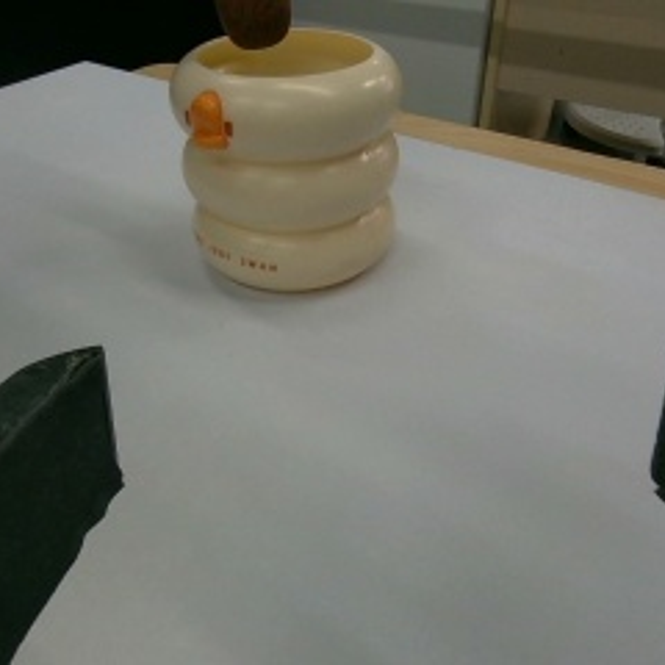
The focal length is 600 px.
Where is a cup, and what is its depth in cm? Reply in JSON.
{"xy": [289, 153], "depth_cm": 24.5}
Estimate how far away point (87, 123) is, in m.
0.47
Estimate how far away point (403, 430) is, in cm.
22.4
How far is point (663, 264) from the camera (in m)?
0.31
